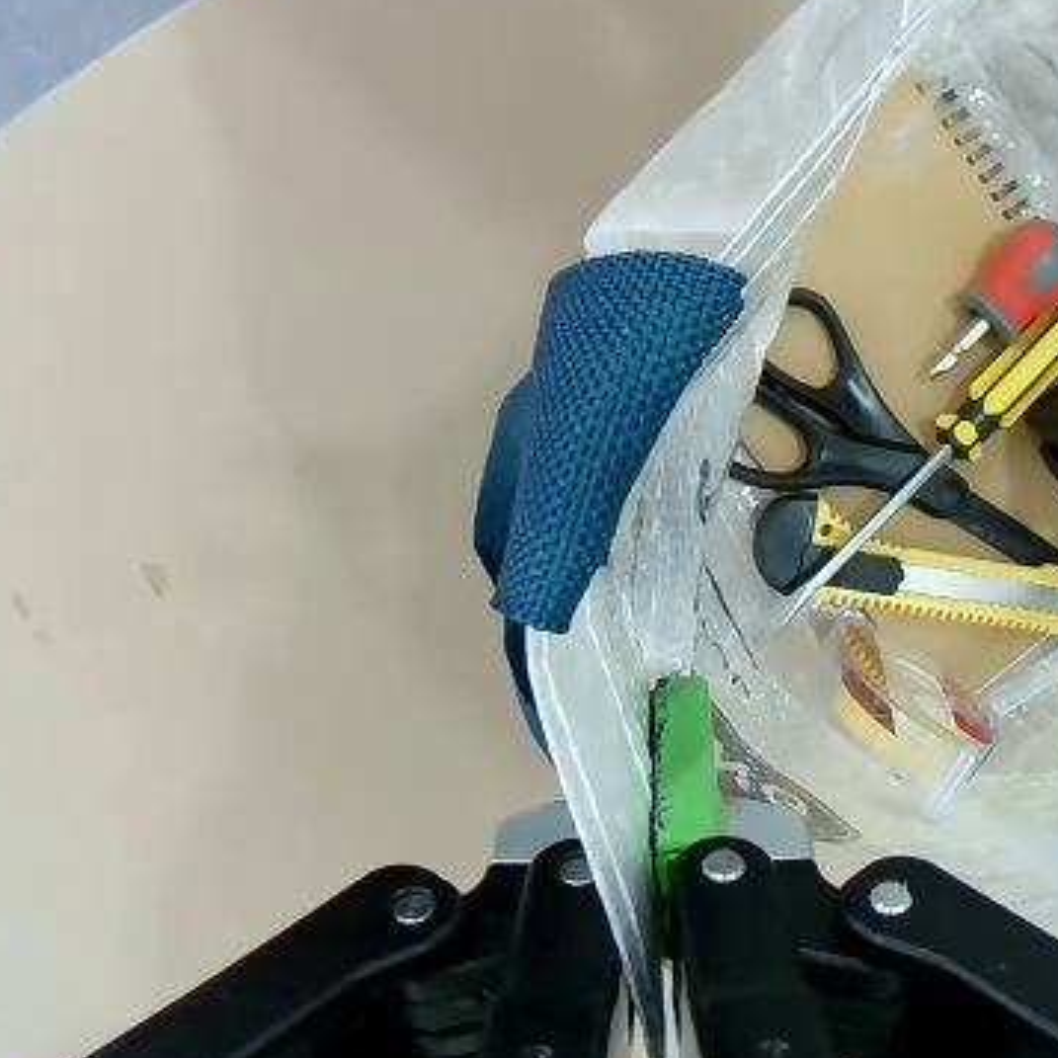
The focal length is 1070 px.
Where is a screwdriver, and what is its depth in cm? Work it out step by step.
Position in the image: (1032, 274)
Endpoints: (978, 274), (1022, 334)
Span in pixels = sqrt((1022 - 978)^2 + (334 - 274)^2) = 74 px
Physical span ≈ 2.4 cm
Depth = focal length * physical span / span in pixels = 1070 * 2.4 / 74 = 34.7 cm
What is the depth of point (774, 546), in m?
0.33
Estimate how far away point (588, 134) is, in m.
0.40
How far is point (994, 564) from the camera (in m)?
0.34
